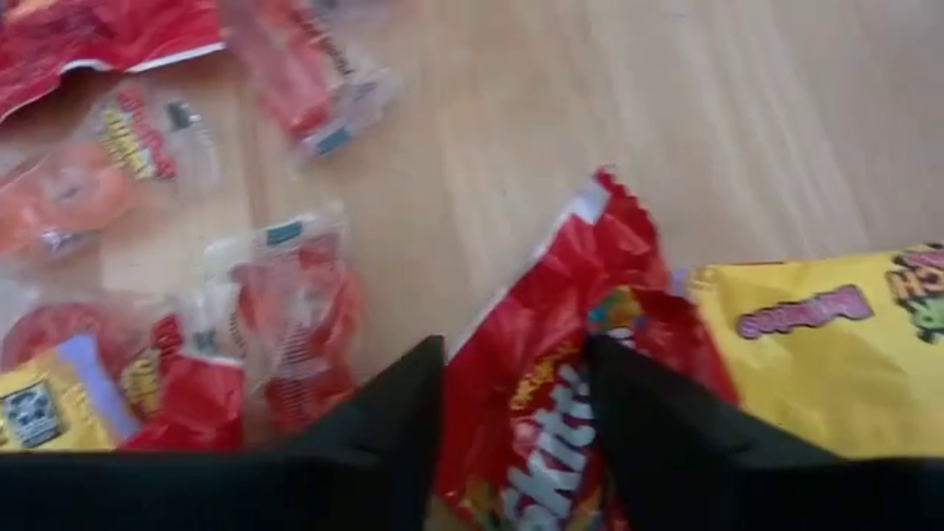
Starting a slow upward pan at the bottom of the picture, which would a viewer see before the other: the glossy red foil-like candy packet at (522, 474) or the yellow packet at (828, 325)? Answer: the glossy red foil-like candy packet
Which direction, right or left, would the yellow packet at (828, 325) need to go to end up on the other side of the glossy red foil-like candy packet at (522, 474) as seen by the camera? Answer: left
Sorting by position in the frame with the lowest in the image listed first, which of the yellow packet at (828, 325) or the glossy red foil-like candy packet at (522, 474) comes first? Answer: the glossy red foil-like candy packet
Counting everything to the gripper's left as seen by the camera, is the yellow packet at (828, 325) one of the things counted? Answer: no
